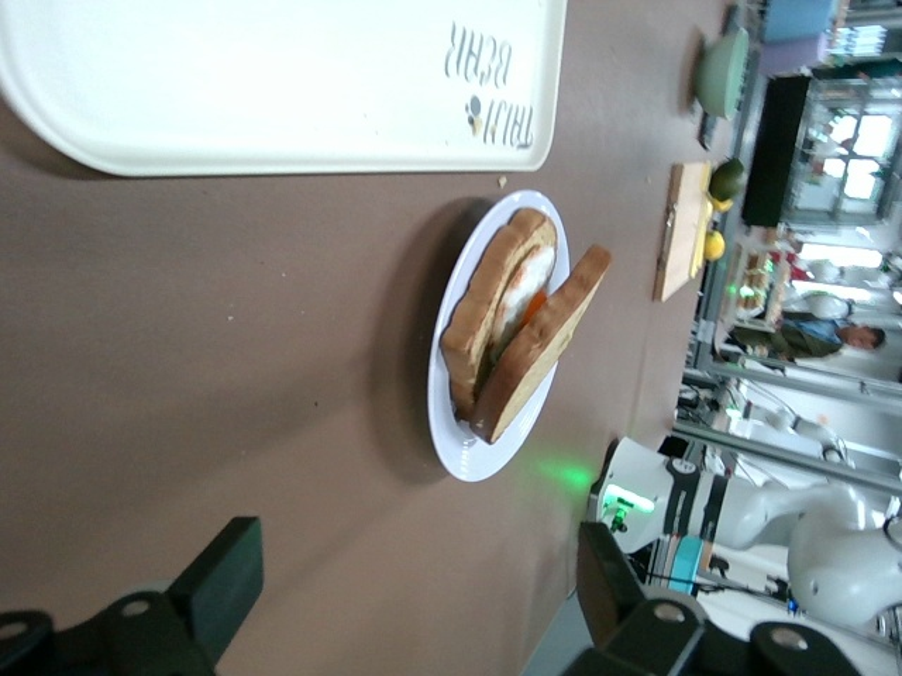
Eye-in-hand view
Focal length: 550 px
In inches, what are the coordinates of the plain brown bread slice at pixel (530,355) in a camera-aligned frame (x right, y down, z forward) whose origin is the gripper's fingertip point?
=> (2.2, -2.2, 6.7)
